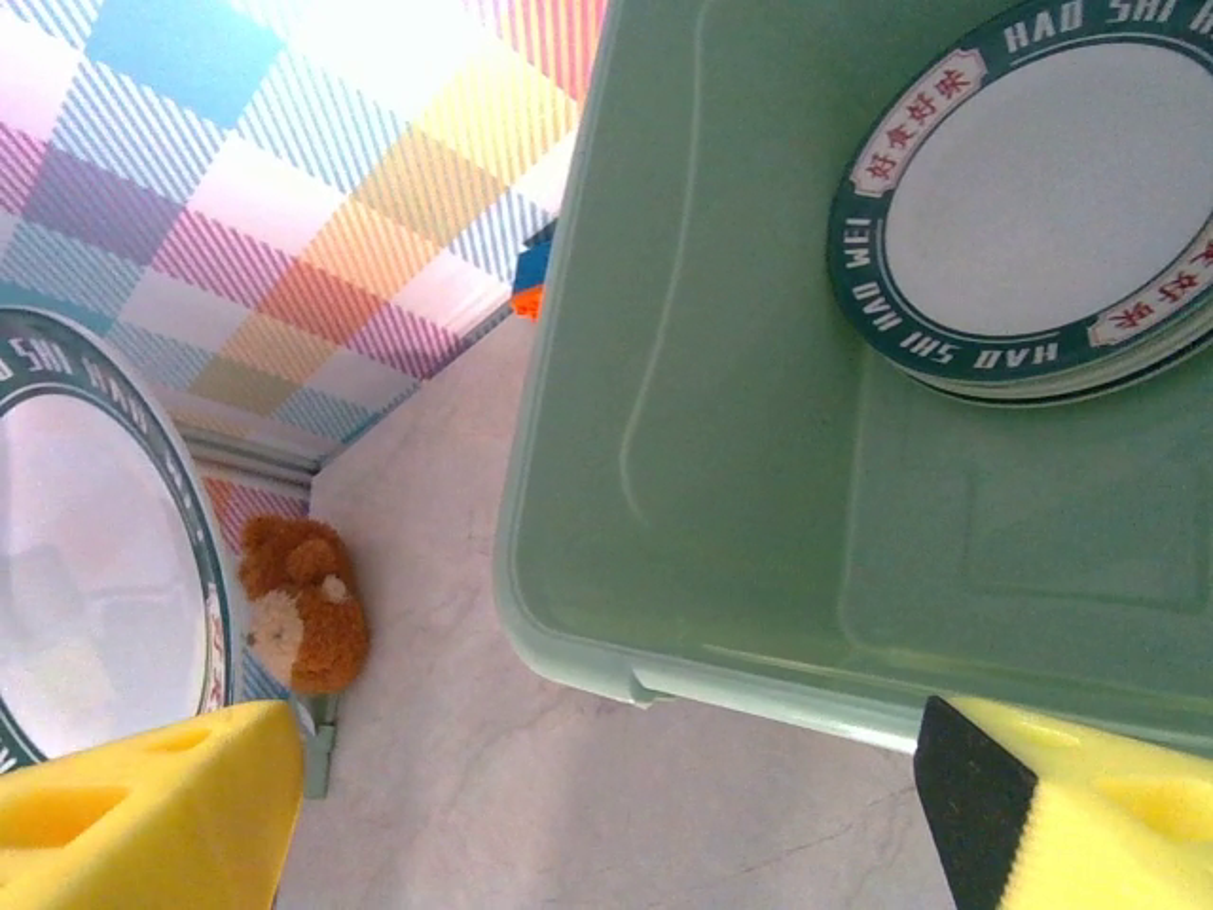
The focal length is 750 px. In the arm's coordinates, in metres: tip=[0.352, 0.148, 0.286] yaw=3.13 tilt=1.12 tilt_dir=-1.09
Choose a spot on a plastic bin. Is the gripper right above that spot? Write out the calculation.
Plastic bin: pixel (760, 526)
Where the gripper would land: (1134, 786)
Offset right in the picture: about -0.099 m
Offset up in the picture: about 0.109 m
Picture right, in the arm's axes = (cos(yaw), sin(yaw)) = (cos(3.13), sin(3.13)) = (-1.000, 0.012)
Picture up, in the arm's axes = (-sin(yaw), cos(yaw)) = (-0.012, -1.000)
Move = offset right * picture right + offset up * picture up = -0.099 * (-1.000, 0.012) + 0.109 * (-0.012, -1.000) = (0.098, -0.110) m
New position = tip + move = (0.352, 0.148) + (0.098, -0.110) = (0.450, 0.038) m
Distance to move = sqrt(0.098^2 + (-0.110)^2) = 0.147 m
Lined up (within 0.02 m)? 0.147 >= 0.02, so no
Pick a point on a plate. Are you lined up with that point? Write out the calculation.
Plate: pixel (116, 620)
Where the gripper would land: (1134, 786)
Offset right in the picture: about -0.229 m
Offset up in the picture: about 0.054 m
Picture right, in the arm's axes = (cos(yaw), sin(yaw)) = (cos(3.13), sin(3.13)) = (-1.000, 0.012)
Picture up, in the arm's axes = (-sin(yaw), cos(yaw)) = (-0.012, -1.000)
Move = offset right * picture right + offset up * picture up = -0.229 * (-1.000, 0.012) + 0.054 * (-0.012, -1.000) = (0.228, -0.057) m
New position = tip + move = (0.352, 0.148) + (0.228, -0.057) = (0.580, 0.091) m
Distance to move = sqrt(0.228^2 + (-0.057)^2) = 0.235 m
Lined up (within 0.02 m)? 0.235 >= 0.02, so no
